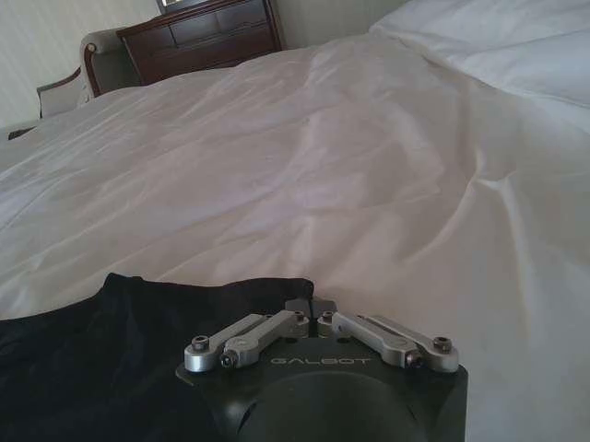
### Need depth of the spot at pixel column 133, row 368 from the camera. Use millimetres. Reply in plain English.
Seen from the camera, the spot at pixel column 133, row 368 lies at a depth of 228 millimetres.

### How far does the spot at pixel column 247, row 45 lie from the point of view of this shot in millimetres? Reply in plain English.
The spot at pixel column 247, row 45 appears at a camera distance of 2534 millimetres.

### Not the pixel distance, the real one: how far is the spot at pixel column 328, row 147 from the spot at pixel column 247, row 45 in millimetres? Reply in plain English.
The real-world distance between the spot at pixel column 328, row 147 and the spot at pixel column 247, row 45 is approximately 2428 millimetres.

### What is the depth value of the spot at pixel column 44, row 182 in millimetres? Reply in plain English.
The distance between the camera and the spot at pixel column 44, row 182 comes out to 561 millimetres.

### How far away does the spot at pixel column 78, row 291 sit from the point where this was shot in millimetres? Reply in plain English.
The range from the camera to the spot at pixel column 78, row 291 is 306 millimetres.

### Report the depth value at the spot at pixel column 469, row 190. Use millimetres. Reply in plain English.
The camera sees the spot at pixel column 469, row 190 at a depth of 266 millimetres.

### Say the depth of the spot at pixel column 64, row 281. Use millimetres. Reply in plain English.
The camera sees the spot at pixel column 64, row 281 at a depth of 324 millimetres.

